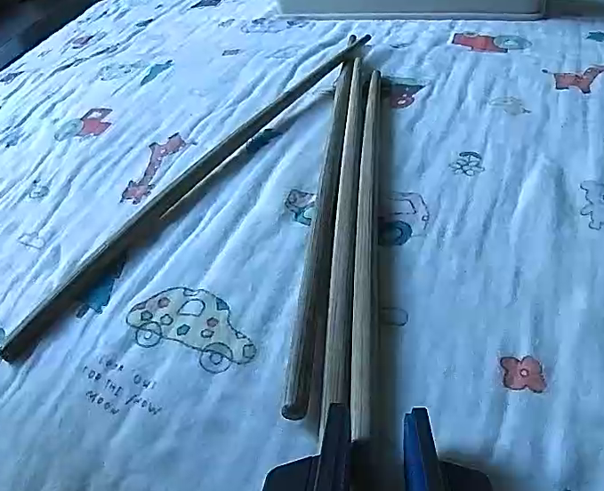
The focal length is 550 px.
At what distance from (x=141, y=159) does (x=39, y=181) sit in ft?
0.22

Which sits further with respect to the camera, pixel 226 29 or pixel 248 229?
pixel 226 29

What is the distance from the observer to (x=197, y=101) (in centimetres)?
29.7

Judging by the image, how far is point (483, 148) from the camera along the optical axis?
0.21 m

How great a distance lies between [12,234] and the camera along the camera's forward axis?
24.6 cm

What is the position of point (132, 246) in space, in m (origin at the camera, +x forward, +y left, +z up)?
(0.213, 0.068, 0.000)

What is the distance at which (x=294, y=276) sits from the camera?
0.590 feet

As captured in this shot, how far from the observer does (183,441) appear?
0.14 m

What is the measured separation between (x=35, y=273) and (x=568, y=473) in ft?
0.70

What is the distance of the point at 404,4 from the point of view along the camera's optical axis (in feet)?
1.10

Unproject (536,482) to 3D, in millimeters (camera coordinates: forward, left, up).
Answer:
(112, -55, -56)

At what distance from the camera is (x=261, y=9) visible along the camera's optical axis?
16.06 inches

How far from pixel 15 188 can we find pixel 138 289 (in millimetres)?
145

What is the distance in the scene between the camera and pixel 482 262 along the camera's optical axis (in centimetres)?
16.7

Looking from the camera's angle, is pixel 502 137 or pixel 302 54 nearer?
pixel 502 137

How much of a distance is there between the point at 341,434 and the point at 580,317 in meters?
0.08

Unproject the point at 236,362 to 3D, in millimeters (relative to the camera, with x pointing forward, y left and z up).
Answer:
(159, 20, -34)

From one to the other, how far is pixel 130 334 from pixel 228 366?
0.04 meters

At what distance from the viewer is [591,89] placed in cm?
23.2

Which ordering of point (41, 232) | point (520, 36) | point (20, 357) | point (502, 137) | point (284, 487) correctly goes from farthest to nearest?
point (520, 36)
point (41, 232)
point (502, 137)
point (20, 357)
point (284, 487)

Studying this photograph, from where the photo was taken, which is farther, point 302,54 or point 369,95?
point 302,54

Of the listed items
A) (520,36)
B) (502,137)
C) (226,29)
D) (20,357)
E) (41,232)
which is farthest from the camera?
(226,29)

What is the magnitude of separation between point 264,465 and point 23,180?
235 mm
